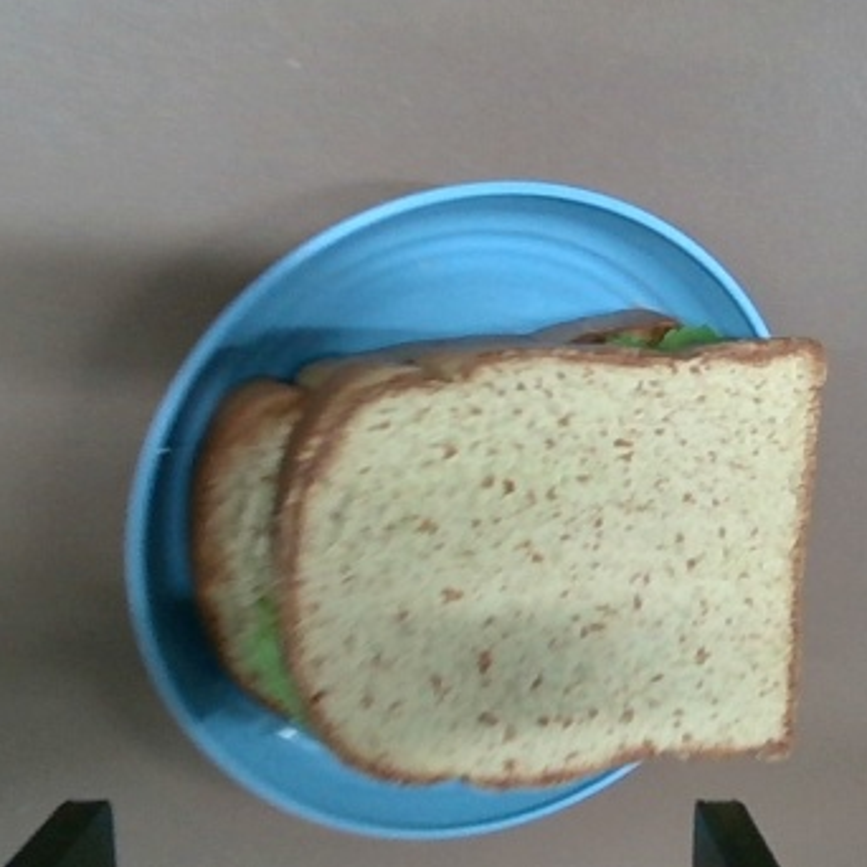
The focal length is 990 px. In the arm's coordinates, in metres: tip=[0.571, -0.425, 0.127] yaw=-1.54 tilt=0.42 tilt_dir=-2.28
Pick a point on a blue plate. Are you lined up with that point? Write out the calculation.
Blue plate: pixel (498, 254)
Spot straight below the gripper: (336, 640)
Offset right in the picture ≈ 0.063 m
Offset up in the picture ≈ 0.069 m
Picture right, in the arm's axes = (cos(yaw), sin(yaw)) = (cos(-1.54), sin(-1.54)) = (0.031, -1.000)
Picture up, in the arm's axes = (-sin(yaw), cos(yaw)) = (1.000, 0.031)
Move = offset right × picture right + offset up × picture up = 0.063 × (0.031, -1.000) + 0.069 × (1.000, 0.031) = (0.071, -0.061) m
Target = tip + move = (0.571, -0.425) + (0.071, -0.061) = (0.642, -0.486) m
Length of the move = √(0.071² + (-0.061)²) = 0.094 m
Lined up (within 0.02 m)? 0.094 ≥ 0.02, so no
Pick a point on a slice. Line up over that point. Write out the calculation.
Slice: pixel (543, 546)
Spot straight below the gripper: (336, 640)
Offset right in the picture ≈ 0.048 m
Offset up in the picture ≈ 0.015 m
Picture right, in the arm's axes = (cos(yaw), sin(yaw)) = (cos(-1.54), sin(-1.54)) = (0.031, -1.000)
Picture up, in the arm's axes = (-sin(yaw), cos(yaw)) = (1.000, 0.031)
Move = offset right × picture right + offset up × picture up = 0.048 × (0.031, -1.000) + 0.015 × (1.000, 0.031) = (0.016, -0.048) m
Target = tip + move = (0.571, -0.425) + (0.016, -0.048) = (0.587, -0.473) m
Length of the move = √(0.016² + (-0.048)²) = 0.051 m
Lined up to begin with (within 0.02 m)? 0.051 ≥ 0.02, so no
